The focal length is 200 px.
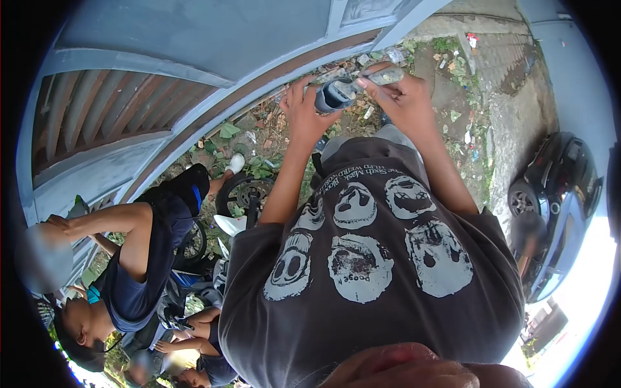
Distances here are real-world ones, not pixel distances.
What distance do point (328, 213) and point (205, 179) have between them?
0.85 m

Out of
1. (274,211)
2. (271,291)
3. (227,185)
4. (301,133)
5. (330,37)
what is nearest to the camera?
(271,291)

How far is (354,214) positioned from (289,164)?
0.18 metres

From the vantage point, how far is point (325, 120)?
1.307 feet

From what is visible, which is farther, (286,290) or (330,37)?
(330,37)

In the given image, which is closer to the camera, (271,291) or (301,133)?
(271,291)

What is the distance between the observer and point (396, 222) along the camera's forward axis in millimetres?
266

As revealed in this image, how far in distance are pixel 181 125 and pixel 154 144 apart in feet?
0.58

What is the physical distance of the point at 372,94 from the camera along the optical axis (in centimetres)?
24.4

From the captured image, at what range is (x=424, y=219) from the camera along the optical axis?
254mm

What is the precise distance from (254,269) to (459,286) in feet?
0.97

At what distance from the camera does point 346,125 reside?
1.38 meters

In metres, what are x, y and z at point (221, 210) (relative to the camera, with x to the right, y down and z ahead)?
(-0.634, 0.116, 1.173)

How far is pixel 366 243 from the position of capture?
26.1 cm

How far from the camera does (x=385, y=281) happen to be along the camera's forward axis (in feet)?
0.67

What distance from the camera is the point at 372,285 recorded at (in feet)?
0.66

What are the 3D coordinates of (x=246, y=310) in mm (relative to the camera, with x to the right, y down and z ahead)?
(-98, 158, 220)

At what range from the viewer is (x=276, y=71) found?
2.916 ft

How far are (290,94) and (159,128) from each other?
0.73 metres

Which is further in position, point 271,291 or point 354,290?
point 271,291

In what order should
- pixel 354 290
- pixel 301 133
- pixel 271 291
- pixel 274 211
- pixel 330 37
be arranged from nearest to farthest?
pixel 354 290 → pixel 271 291 → pixel 301 133 → pixel 274 211 → pixel 330 37

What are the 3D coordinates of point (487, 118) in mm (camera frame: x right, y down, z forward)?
(1645, -719, 1310)

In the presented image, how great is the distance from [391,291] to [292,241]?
0.16 meters
